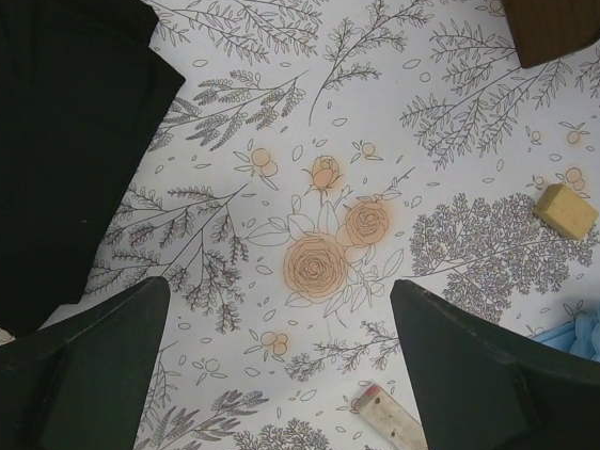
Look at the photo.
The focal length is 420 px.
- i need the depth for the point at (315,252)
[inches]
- around 10 in
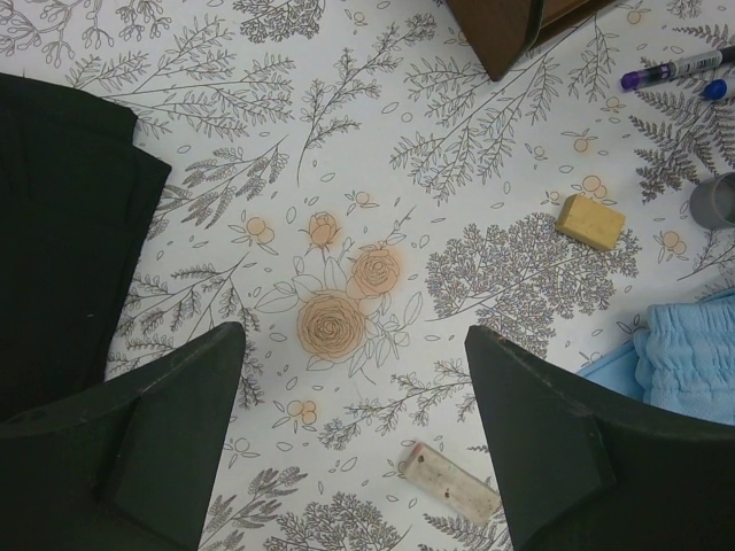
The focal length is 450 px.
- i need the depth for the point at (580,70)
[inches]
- around 11 in
